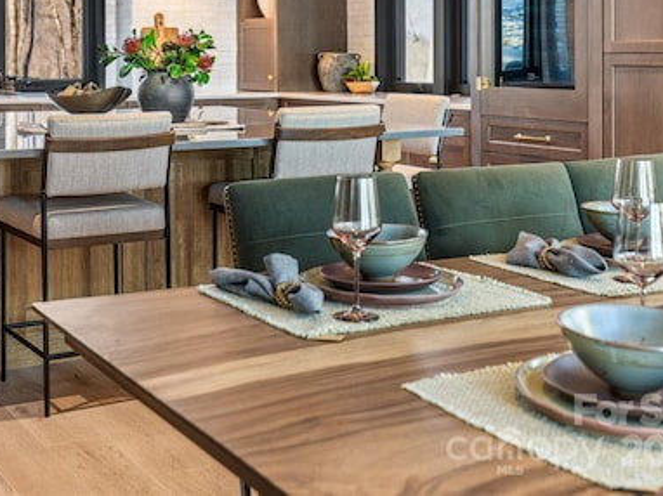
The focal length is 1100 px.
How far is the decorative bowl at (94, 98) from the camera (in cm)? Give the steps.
Edge pixels: (49, 98), (131, 92)
Physical size ≈ 33.8 cm
Size in pixels = √((131 − 49)² + (98 − 92)²) = 82 px
Depth = focal length × physical size / size in pixels = 1100 × 33.8 / 82 = 453.4 cm
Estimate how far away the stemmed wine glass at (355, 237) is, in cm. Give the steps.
Edge pixels: (355, 174), (355, 322)
Physical size ≈ 21.5 cm
Size in pixels = 322 − 174 = 148 px
Depth = focal length × physical size / size in pixels = 1100 × 21.5 / 148 = 159.8 cm
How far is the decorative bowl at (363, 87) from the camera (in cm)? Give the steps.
Edge pixels: (344, 83), (379, 83)
Physical size ≈ 22.7 cm
Size in pixels = 379 − 344 = 35 px
Depth = focal length × physical size / size in pixels = 1100 × 22.7 / 35 = 713.4 cm
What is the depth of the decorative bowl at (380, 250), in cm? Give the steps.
Edge pixels: (330, 245), (427, 234)
Physical size ≈ 15.4 cm
Size in pixels = √((427 − 330)² + (245 − 234)²) = 98 px
Depth = focal length × physical size / size in pixels = 1100 × 15.4 / 98 = 172.9 cm
